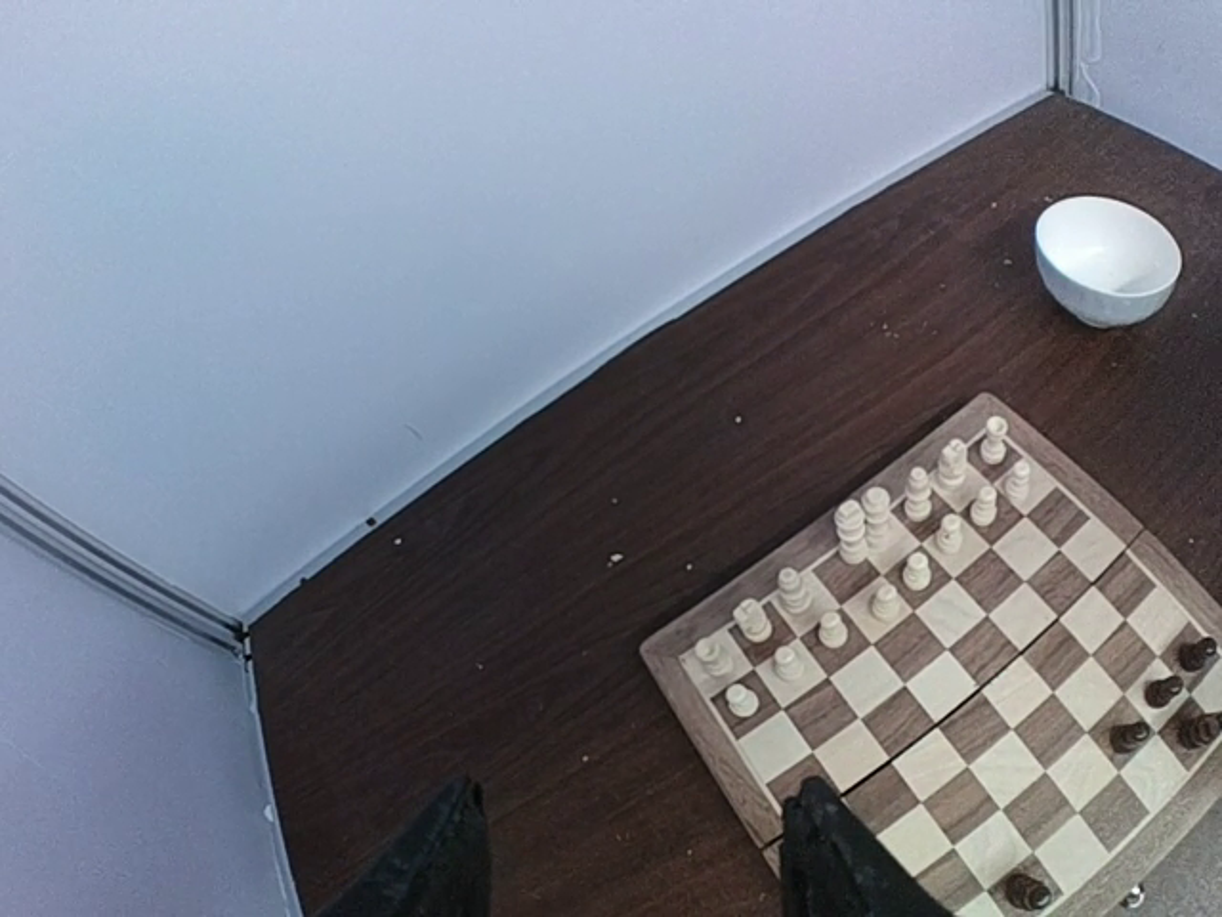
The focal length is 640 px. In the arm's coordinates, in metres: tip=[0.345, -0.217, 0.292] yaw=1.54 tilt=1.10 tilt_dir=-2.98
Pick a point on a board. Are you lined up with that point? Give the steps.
Board: pixel (961, 717)
Where the gripper would land if it went straight down: (809, 858)
Error right in the picture ≈ 0.091 m
Error up in the picture ≈ 0.061 m
Picture right, in the arm's axes = (cos(yaw), sin(yaw)) = (cos(1.54), sin(1.54)) = (0.031, 1.000)
Picture up, in the arm's axes = (-sin(yaw), cos(yaw)) = (-1.000, 0.031)
Move = error right × picture right + error up × picture up = 0.091 × (0.031, 1.000) + 0.061 × (-1.000, 0.031) = (-0.058, 0.093) m
Target = tip + move = (0.345, -0.217) + (-0.058, 0.093) = (0.287, -0.124) m
Distance to move = √((-0.058)² + 0.093²) = 0.110 m
Lined up (within 0.02 m)? 0.110 ≥ 0.02, so no
